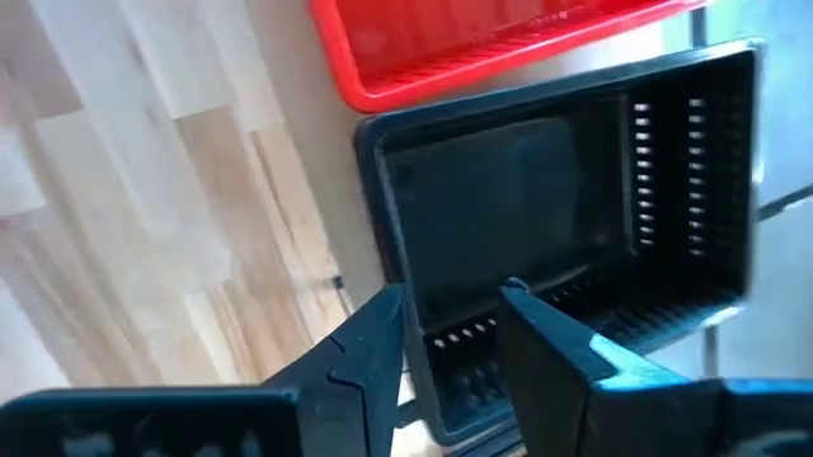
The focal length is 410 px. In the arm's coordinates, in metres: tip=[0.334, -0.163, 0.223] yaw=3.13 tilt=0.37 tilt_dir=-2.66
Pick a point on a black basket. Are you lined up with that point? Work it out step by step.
Black basket: at (565, 183)
Spot straight below the gripper: (332, 200)
Gap right in the image ~ 0.178 m
Gap up in the image ~ 0.014 m
Image right, in the arm's axes = (cos(yaw), sin(yaw)) = (cos(3.13), sin(3.13)) = (-1.000, 0.012)
Image up, in the arm's axes = (-sin(yaw), cos(yaw)) = (-0.012, -1.000)
Move = gap right * image right + gap up * image up = 0.178 * (-1.000, 0.012) + 0.014 * (-0.012, -1.000) = (-0.178, -0.012) m
Goal = tip + move = (0.334, -0.163) + (-0.178, -0.012) = (0.156, -0.175) m
Length of the move = sqrt((-0.178)**2 + (-0.012)**2) = 0.178 m
Lined up (within 0.02 m)? 0.178 >= 0.02, so no
